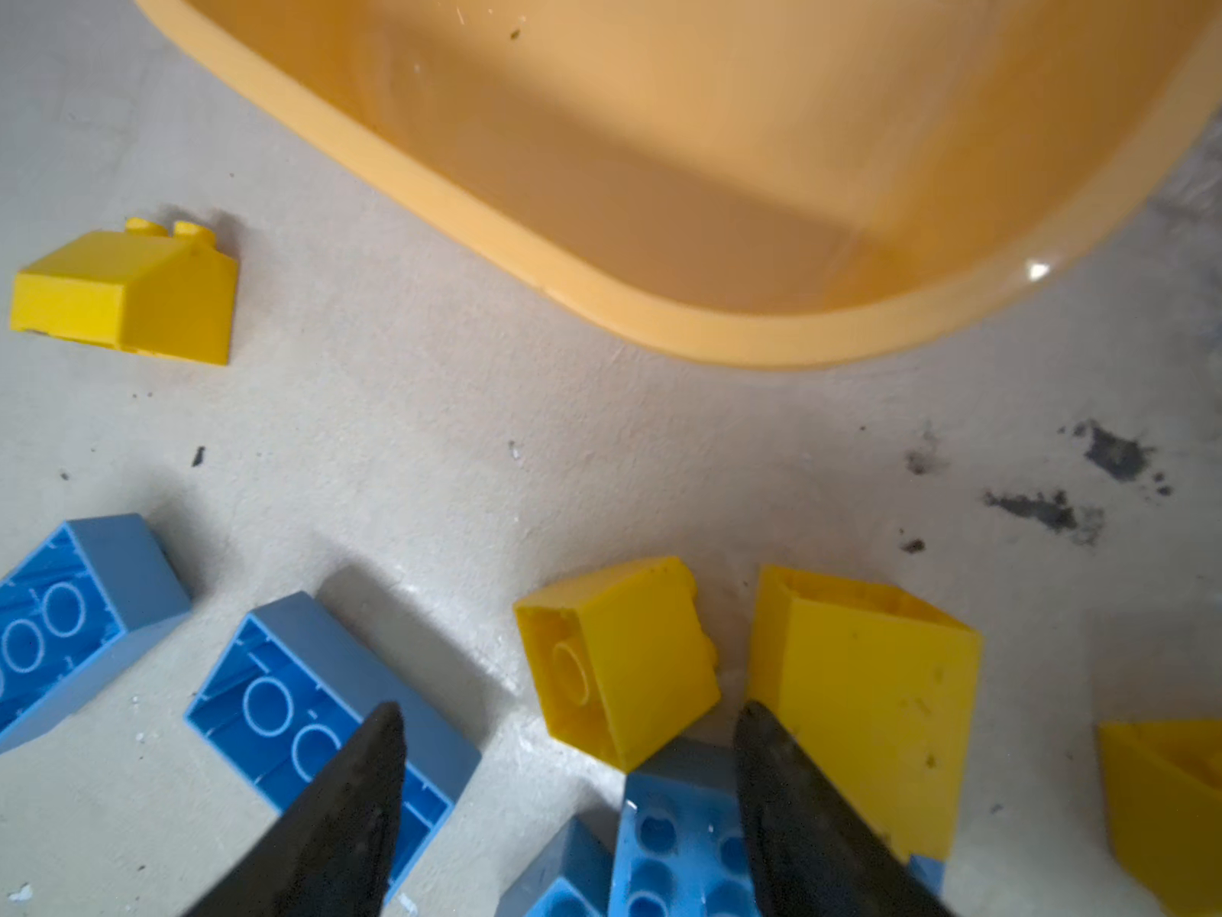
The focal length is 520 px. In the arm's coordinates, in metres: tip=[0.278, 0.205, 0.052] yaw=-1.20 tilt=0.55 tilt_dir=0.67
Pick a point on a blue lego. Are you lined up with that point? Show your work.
Blue lego: pixel (680, 834)
Going straight down, the gripper lands at: (581, 701)
Error right in the picture ≈ 0.021 m
Error up in the picture ≈ -0.023 m
Picture right, in the arm's axes = (cos(yaw), sin(yaw)) = (cos(-1.20), sin(-1.20)) = (0.362, -0.932)
Picture up, in the arm's axes = (-sin(yaw), cos(yaw)) = (0.932, 0.362)
Move = error right × picture right + error up × picture up = 0.021 × (0.362, -0.932) + (-0.023) × (0.932, 0.362) = (-0.014, -0.028) m
New position = tip + move = (0.278, 0.205) + (-0.014, -0.028) = (0.264, 0.177) m
Length of the move = √((-0.014)² + (-0.028)²) = 0.031 m
Lined up (within 0.02 m)? 0.031 ≥ 0.02, so no
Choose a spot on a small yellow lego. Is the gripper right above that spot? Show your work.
Small yellow lego: pixel (616, 658)
Going straight down, the gripper lands at: (581, 701)
Error right in the picture ≈ 0.009 m
Error up in the picture ≈ 0.013 m
Picture right, in the arm's axes = (cos(yaw), sin(yaw)) = (cos(-1.20), sin(-1.20)) = (0.362, -0.932)
Picture up, in the arm's axes = (-sin(yaw), cos(yaw)) = (0.932, 0.362)
Move = error right × picture right + error up × picture up = 0.009 × (0.362, -0.932) + 0.013 × (0.932, 0.362) = (0.015, -0.004) m
New position = tip + move = (0.278, 0.205) + (0.015, -0.004) = (0.293, 0.201) m
Length of the move = √(0.015² + (-0.004)²) = 0.016 m
Lined up (within 0.02 m)? 0.016 < 0.02, so yes
